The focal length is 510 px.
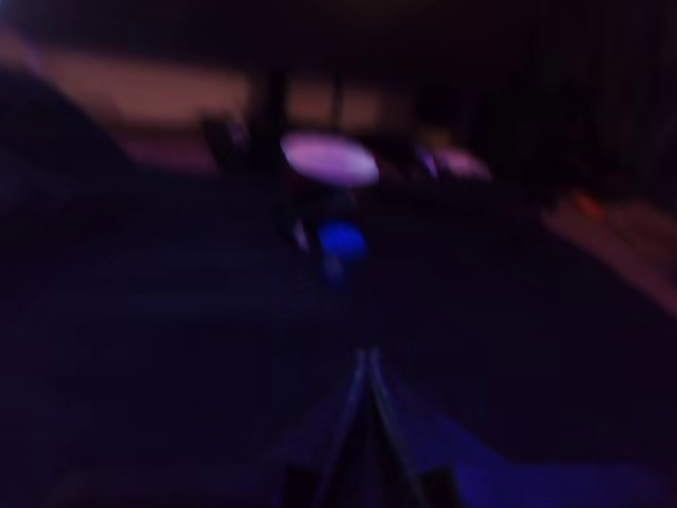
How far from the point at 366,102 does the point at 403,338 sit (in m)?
0.469

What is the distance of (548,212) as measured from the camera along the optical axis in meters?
0.639

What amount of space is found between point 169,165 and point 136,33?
0.427ft

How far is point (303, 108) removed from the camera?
0.706 m

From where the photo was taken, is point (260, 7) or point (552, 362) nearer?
point (552, 362)

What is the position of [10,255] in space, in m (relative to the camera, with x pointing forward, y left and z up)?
(0.349, 0.222, -0.001)

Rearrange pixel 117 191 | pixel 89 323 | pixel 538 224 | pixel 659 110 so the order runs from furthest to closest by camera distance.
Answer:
pixel 659 110, pixel 538 224, pixel 117 191, pixel 89 323

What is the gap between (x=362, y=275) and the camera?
42.1cm

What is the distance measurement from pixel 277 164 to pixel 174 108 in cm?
17.1

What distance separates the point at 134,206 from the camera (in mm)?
429

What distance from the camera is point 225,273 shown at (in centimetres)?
38.6

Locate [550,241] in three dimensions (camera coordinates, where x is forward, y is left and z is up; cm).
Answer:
(54.8, -23.0, 1.4)

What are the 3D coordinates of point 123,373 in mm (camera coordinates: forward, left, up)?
(288, 121, -67)

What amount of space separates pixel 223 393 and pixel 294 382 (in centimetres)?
4.2

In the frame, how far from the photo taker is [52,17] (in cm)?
46.7

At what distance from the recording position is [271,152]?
1.968ft

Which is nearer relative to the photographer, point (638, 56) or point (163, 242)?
point (163, 242)

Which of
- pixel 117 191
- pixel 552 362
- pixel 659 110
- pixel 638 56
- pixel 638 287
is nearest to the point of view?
pixel 552 362

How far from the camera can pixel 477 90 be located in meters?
0.645

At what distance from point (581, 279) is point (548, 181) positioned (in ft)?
0.768

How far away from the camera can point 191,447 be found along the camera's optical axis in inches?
10.11

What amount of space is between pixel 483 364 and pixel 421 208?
0.234m

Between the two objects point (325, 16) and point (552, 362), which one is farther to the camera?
point (325, 16)
